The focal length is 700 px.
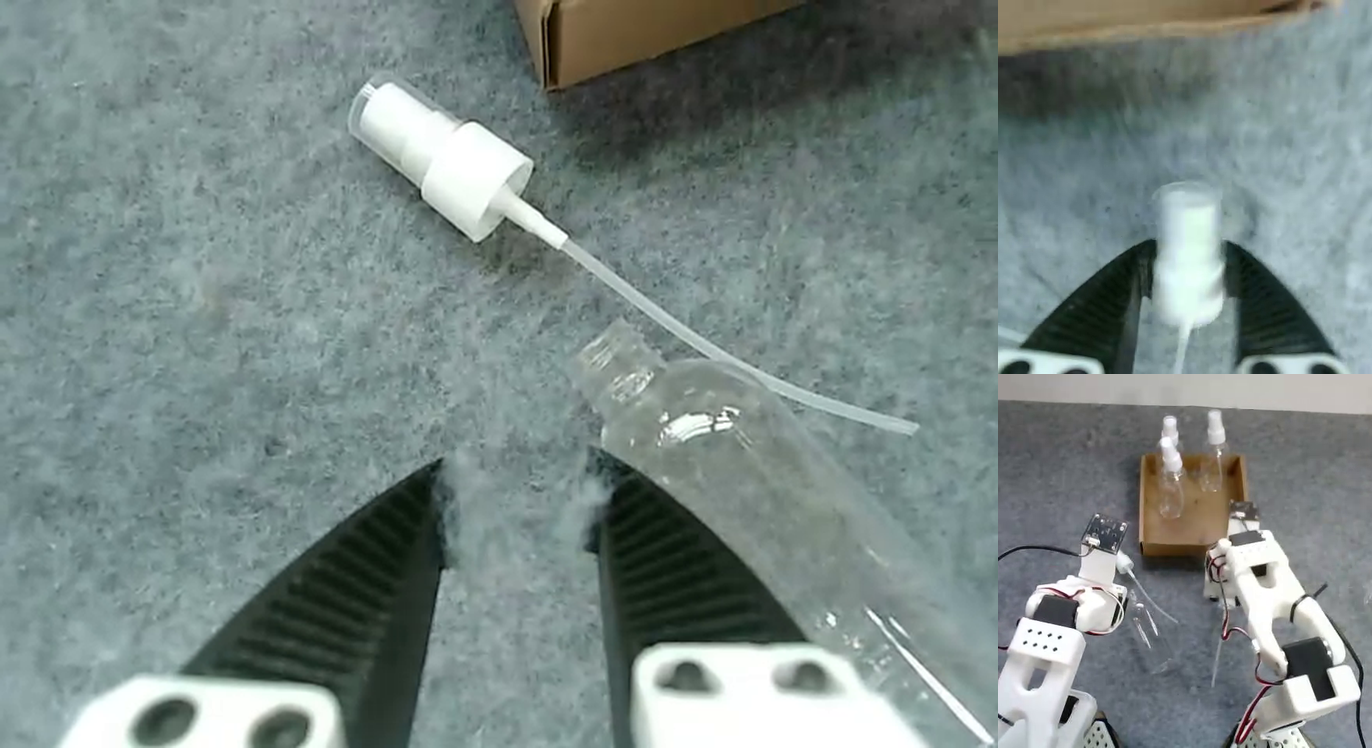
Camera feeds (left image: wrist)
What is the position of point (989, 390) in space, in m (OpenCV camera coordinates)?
(0.116, 0.004, 0.167)

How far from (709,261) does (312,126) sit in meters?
0.104

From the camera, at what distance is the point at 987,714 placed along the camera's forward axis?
16.6 cm

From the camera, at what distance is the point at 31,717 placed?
0.601 ft

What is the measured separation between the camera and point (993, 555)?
16.7 cm

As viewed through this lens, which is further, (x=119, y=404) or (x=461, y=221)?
(x=119, y=404)

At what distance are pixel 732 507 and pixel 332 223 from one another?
0.397 ft

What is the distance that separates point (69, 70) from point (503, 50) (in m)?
0.113

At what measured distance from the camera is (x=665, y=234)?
0.172 metres

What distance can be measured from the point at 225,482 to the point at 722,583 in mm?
130

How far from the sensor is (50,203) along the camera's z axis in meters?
0.182

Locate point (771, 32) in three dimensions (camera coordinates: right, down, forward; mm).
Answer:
(66, -82, 170)

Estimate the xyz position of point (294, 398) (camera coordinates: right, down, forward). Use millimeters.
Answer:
(-52, 6, 178)

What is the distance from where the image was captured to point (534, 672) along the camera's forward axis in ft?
0.572

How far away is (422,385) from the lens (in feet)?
0.577

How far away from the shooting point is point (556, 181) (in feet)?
0.570

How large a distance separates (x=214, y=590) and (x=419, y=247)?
101 millimetres

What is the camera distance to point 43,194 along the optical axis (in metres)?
0.183

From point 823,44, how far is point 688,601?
0.470ft
